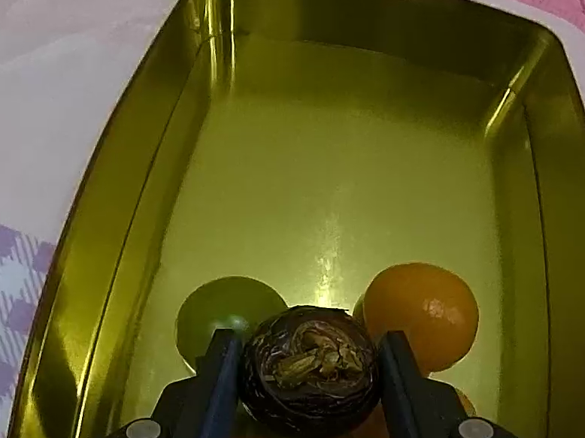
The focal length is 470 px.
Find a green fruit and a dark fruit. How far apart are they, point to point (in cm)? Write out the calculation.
Green fruit: pixel (228, 303), depth: about 13.5 cm
Dark fruit: pixel (307, 377), depth: about 10.3 cm
Difference in the image plane: about 2.6 cm
Depth difference = 13.5 - 10.3 = 3.2 cm
Distance = sqrt(difference in the image plane^2 + depth difference^2) = sqrt(2.6^2 + 3.2^2) = 4.1 cm
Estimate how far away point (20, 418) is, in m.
0.099
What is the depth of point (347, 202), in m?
0.192
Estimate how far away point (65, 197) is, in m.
0.181
